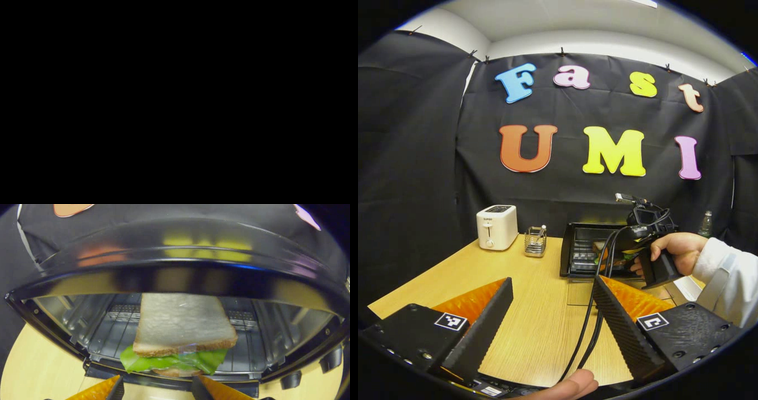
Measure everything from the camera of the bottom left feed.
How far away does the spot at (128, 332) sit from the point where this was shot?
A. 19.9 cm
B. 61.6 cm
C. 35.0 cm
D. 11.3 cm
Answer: A.
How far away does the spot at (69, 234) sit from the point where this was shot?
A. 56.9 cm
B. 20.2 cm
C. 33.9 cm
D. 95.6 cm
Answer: C.
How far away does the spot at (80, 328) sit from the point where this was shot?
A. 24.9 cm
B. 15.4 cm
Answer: B.
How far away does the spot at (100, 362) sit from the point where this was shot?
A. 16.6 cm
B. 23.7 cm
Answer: A.
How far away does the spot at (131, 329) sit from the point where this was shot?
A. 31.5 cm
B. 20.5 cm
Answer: B.
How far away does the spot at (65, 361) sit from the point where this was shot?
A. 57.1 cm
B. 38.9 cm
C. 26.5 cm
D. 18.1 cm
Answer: D.
